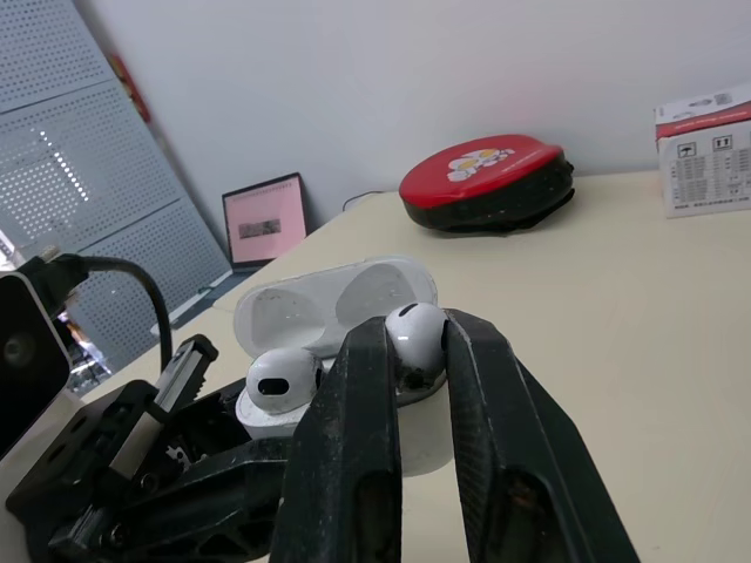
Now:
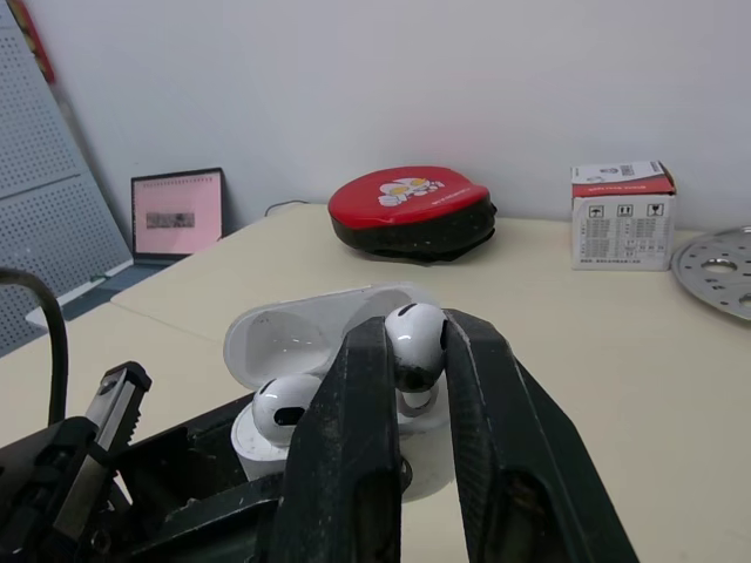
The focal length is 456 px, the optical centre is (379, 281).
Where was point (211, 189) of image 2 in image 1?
[292, 193]
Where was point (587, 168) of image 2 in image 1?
[673, 105]
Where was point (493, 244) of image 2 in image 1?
[575, 205]
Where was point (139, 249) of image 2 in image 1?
[235, 259]
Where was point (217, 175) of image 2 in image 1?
[296, 179]
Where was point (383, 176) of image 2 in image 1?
[451, 153]
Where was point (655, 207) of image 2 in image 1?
out of view
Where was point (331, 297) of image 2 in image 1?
moved
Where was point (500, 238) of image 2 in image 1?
[583, 197]
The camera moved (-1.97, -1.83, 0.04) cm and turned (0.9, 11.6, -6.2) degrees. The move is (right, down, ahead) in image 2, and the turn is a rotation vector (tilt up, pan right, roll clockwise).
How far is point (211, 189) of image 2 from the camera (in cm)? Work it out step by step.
In image 1: (292, 193)
Lens distortion: small
Corrected for the turn = (292, 193) rotated by (-0.9, -11.6, 6.2) degrees = (202, 181)
Disparity in x = 202 - 211 = -9 px, too small to triangulate
Depth: about 110.7 cm
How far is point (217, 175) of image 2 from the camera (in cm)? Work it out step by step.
In image 1: (296, 179)
Lens distortion: small
Corrected for the turn = (296, 179) rotated by (-0.9, -11.6, 6.2) degrees = (208, 167)
Disparity in x = 208 - 217 = -9 px, too small to triangulate
Depth: about 109.3 cm
